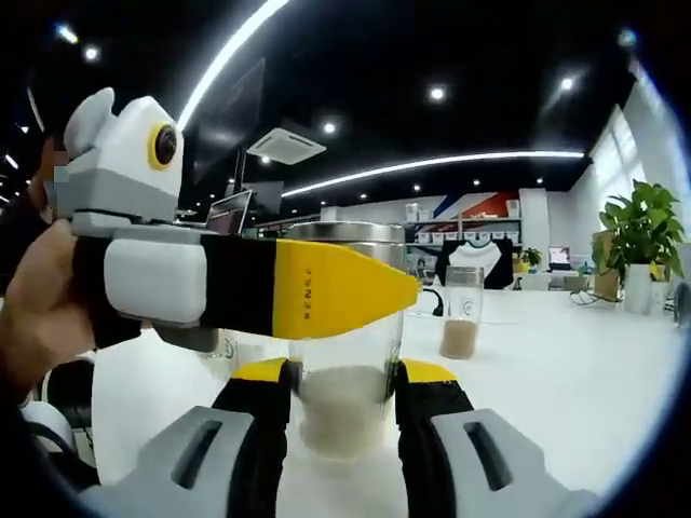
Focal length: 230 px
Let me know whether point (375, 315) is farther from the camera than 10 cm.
no
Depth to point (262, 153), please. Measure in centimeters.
319.7 cm
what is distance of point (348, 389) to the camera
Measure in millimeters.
80 mm
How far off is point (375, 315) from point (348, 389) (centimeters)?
3.8 cm
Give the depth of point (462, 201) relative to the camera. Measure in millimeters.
4810 mm
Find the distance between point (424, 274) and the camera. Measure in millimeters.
4658 mm
